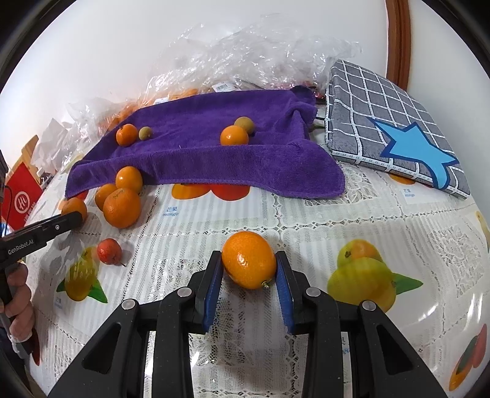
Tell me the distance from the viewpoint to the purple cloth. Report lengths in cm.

14.9 centimetres

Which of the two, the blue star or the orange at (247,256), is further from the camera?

the blue star

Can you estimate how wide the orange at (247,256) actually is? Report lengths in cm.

2.9 centimetres

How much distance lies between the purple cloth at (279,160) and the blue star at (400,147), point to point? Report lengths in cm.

17.3 centimetres

